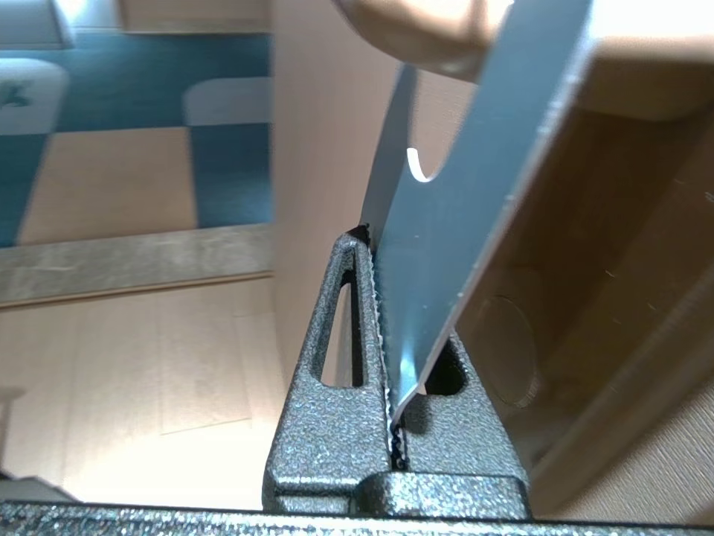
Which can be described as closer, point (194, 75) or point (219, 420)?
point (219, 420)

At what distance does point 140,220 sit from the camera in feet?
5.04

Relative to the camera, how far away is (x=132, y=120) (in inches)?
78.50

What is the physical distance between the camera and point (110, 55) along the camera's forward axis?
2.43 metres

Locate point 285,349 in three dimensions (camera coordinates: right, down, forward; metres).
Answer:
(-0.167, 0.185, 1.089)

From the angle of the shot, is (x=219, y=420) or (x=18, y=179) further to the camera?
(x=18, y=179)

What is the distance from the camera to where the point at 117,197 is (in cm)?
161.1

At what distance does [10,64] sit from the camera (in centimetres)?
224.8

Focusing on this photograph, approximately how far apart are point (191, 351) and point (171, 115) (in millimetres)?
1277

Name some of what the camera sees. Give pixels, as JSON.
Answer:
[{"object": "handle", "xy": [659, 67]}]

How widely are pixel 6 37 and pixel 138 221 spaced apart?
166.8 cm

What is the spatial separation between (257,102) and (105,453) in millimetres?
1698

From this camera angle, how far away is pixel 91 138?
1856mm

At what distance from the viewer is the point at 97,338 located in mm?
1201

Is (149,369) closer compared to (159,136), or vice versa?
(149,369)

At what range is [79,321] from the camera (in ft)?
4.03

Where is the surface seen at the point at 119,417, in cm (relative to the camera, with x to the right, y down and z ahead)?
(-54.8, 34.2, 106.1)

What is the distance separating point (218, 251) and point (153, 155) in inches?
24.98
